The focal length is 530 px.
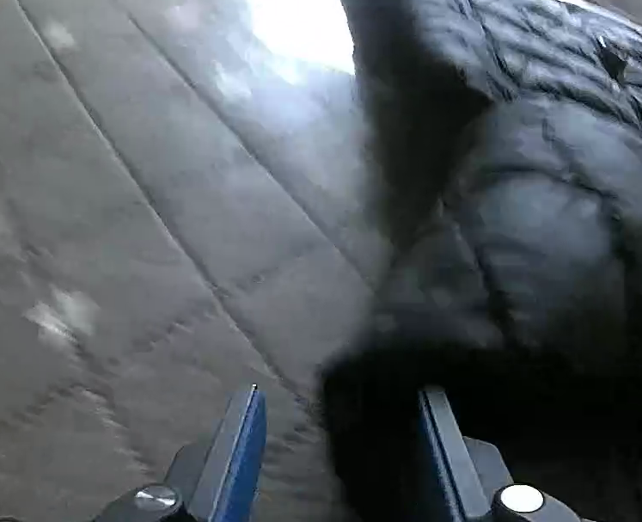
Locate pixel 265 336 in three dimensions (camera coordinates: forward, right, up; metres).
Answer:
(0.187, -0.020, -0.027)

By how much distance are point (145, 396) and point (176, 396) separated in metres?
0.010

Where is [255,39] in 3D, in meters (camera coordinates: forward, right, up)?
(0.296, -0.040, 0.133)

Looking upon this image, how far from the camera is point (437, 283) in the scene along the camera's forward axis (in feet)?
0.503

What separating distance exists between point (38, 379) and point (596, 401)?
180 mm

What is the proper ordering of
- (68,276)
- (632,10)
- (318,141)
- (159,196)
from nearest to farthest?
(68,276) → (159,196) → (318,141) → (632,10)

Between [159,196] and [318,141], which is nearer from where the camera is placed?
[159,196]

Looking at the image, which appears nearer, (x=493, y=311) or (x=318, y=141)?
(x=493, y=311)

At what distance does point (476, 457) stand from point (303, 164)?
176mm

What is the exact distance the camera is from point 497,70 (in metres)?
0.263

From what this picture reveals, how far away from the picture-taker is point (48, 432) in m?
0.144

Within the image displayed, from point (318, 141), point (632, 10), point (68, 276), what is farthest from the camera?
point (632, 10)

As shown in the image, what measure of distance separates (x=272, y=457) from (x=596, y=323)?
112 mm

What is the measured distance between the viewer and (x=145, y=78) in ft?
0.821

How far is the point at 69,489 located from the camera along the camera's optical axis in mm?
135

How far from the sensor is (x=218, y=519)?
7.7cm

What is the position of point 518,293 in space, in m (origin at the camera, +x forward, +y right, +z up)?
(0.147, 0.058, -0.010)

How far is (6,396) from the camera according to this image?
0.146m

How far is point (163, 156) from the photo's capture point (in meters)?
0.223

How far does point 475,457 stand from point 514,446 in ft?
0.221

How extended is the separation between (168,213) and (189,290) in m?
0.037

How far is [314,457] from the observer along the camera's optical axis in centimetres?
16.6

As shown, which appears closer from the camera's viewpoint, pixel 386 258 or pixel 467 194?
pixel 467 194
